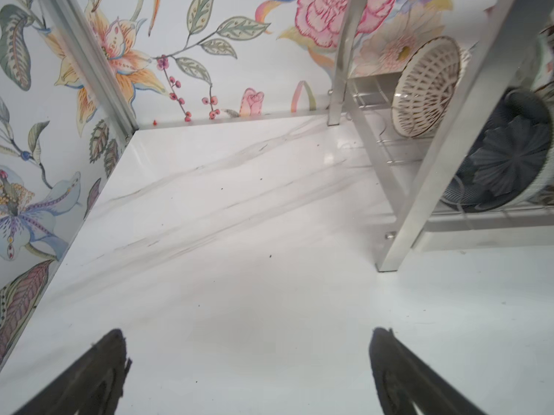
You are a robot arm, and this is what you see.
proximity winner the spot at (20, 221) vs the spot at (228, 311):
The spot at (228, 311).
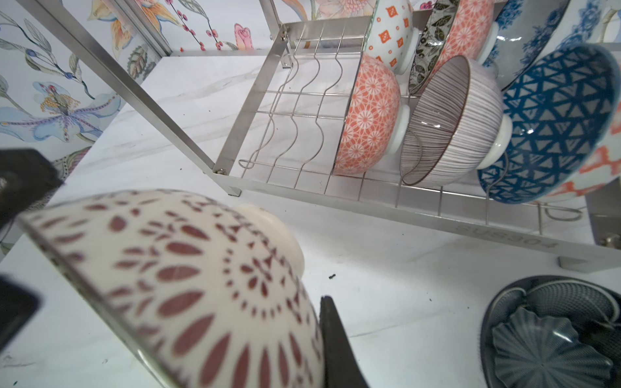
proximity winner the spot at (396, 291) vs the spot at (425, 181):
The spot at (425, 181).
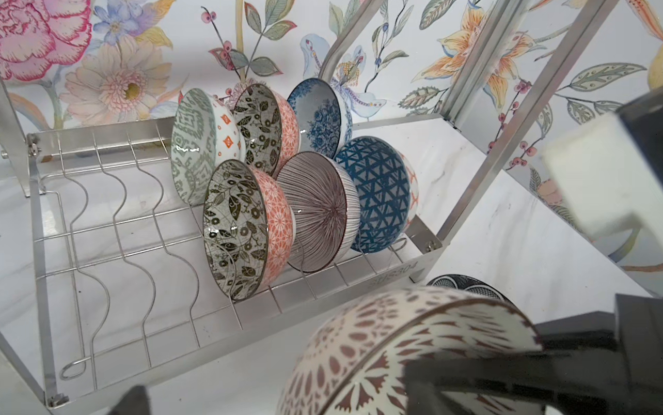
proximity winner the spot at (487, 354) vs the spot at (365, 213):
The spot at (487, 354).
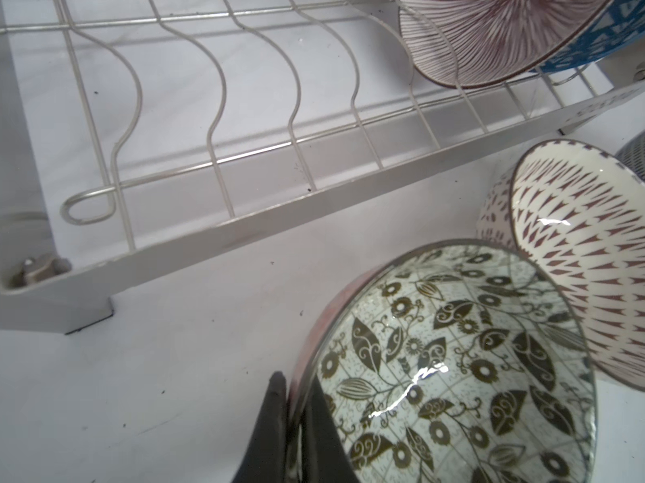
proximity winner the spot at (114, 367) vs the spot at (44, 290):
The spot at (44, 290).
